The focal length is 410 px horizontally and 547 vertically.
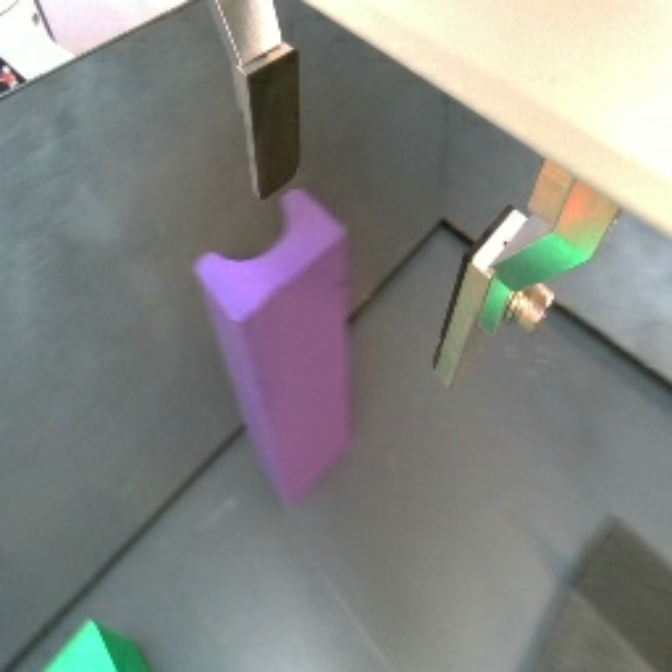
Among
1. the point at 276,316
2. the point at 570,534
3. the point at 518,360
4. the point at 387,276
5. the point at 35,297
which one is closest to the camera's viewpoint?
the point at 276,316

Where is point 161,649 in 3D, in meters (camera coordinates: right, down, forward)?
(-0.101, 0.141, 0.246)

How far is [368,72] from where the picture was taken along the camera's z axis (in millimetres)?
355

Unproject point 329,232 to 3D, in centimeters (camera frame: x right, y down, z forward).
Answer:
(0.1, -3.6, 18.5)

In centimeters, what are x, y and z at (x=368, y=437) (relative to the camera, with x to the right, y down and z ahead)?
(3.0, 5.4, 30.4)

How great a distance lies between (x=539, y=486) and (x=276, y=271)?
21.9 cm

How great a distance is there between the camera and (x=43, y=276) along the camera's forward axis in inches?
9.60

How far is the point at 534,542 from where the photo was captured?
0.862ft

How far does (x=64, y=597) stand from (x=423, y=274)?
325 millimetres

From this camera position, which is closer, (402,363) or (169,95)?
(169,95)

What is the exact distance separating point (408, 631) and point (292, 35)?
0.327 m

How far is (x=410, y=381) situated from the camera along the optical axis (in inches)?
12.75

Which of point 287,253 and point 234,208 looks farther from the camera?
point 234,208

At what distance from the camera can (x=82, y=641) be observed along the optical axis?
0.671ft

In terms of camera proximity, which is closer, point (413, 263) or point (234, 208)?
point (234, 208)

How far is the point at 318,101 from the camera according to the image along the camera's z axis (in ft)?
1.090

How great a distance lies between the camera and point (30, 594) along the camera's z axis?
243 millimetres

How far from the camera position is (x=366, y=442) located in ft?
0.992

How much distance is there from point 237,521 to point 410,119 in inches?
11.78

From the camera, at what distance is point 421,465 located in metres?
0.291

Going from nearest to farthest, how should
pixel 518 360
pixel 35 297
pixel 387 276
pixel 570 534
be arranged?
pixel 35 297, pixel 570 534, pixel 518 360, pixel 387 276

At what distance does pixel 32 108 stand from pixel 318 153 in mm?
192

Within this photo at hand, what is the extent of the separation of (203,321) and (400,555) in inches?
7.03
